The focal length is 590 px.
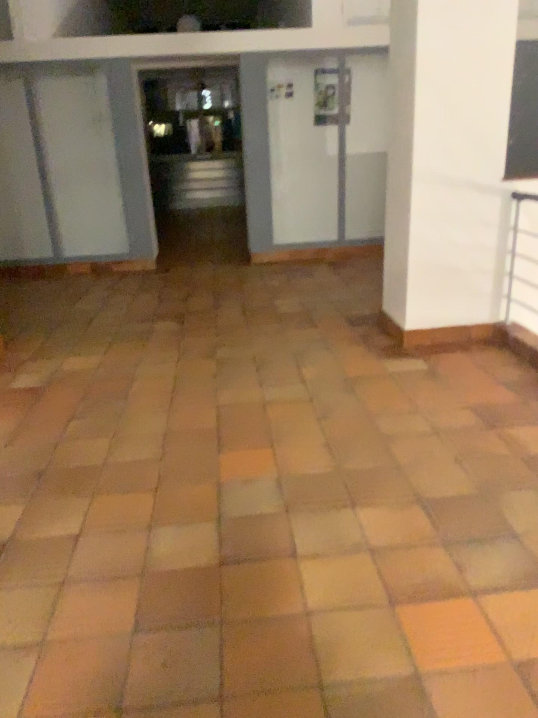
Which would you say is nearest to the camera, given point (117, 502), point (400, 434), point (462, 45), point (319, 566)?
point (319, 566)

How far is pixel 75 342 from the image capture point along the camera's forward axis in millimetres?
4305

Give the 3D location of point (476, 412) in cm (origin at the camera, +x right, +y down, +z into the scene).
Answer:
(105, 31, 297)

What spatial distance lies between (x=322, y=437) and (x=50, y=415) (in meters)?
1.48

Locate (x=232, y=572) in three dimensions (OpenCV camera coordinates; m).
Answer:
(-0.12, 0.73, 1.94)

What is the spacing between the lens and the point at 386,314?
13.6 ft

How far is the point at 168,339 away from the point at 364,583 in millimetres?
2736

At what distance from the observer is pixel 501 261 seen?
3.77 meters

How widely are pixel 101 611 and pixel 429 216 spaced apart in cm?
287

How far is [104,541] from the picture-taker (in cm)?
212

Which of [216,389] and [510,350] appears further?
[510,350]

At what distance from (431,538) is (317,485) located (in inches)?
20.6

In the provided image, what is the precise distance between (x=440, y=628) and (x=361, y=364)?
2.11m

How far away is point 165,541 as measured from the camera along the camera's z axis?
2.10 m

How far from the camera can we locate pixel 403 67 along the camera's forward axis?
335 centimetres

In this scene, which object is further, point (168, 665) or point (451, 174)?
point (451, 174)

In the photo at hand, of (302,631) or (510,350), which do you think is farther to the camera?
(510,350)

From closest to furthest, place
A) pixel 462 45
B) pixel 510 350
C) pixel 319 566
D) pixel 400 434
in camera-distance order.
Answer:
1. pixel 319 566
2. pixel 400 434
3. pixel 462 45
4. pixel 510 350

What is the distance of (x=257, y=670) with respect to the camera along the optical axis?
157 centimetres

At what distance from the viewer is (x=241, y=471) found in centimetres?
253

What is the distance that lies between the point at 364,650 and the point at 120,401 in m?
2.07

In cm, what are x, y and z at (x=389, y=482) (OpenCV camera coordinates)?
(50, 54, 241)

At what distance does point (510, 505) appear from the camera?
2215 millimetres
